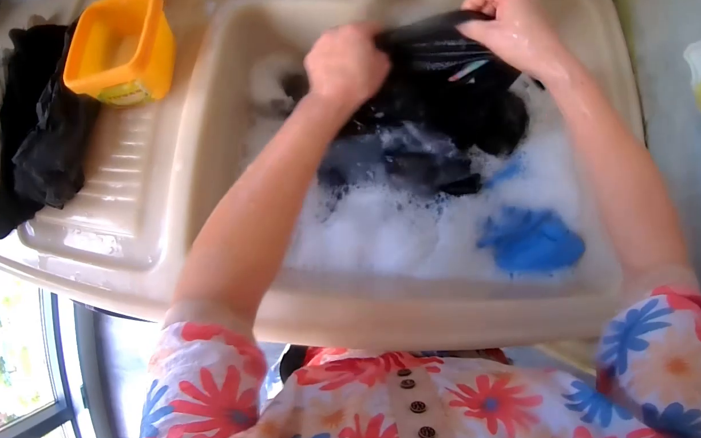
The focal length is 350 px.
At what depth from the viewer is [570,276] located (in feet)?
1.433

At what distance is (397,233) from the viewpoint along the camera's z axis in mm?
471

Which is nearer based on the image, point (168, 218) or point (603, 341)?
point (603, 341)

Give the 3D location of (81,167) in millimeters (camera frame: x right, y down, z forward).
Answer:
(-355, -58, 359)

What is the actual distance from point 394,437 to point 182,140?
14.36 inches

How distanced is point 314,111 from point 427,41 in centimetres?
13.2

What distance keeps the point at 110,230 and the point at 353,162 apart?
1.149 ft

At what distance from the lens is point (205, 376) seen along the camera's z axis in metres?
0.193

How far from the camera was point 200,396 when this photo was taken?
18.1 cm

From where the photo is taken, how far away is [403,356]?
0.322 meters

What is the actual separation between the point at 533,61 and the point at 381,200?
29.4 cm

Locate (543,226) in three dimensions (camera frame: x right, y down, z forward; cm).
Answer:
(27.4, 1.4, 45.0)

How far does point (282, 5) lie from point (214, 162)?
221 mm

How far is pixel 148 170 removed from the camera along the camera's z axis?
0.382m

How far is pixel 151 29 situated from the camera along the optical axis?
29.0 centimetres

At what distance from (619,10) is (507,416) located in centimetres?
60.0

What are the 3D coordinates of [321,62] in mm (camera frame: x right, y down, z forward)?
(-29, -144, 304)

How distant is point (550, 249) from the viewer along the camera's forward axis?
439 mm

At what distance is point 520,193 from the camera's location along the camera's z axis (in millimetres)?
472

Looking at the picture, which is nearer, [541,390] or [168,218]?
[541,390]
